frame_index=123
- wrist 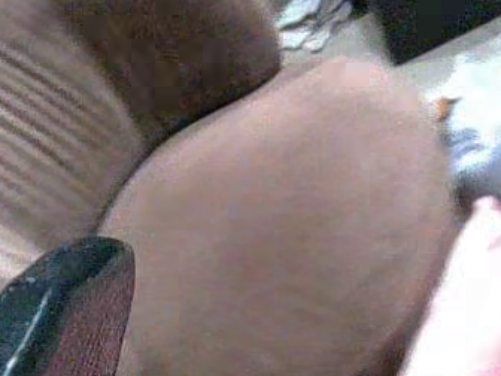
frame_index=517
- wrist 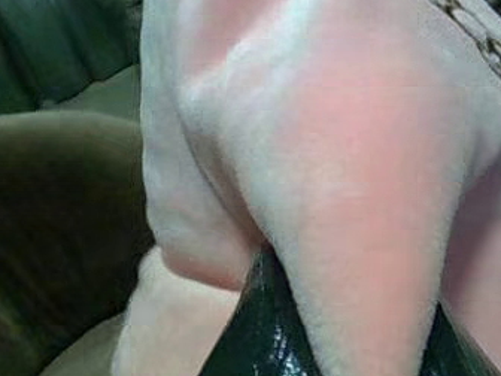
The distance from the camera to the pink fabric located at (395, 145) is 7.7 centimeters.
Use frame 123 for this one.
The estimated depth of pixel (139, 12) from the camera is 103.0 centimeters.
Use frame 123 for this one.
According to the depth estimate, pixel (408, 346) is 63.6 centimeters from the camera.
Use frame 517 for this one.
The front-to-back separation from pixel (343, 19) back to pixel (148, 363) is 2.4 centimeters.
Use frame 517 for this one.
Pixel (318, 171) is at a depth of 7.6 centimeters.
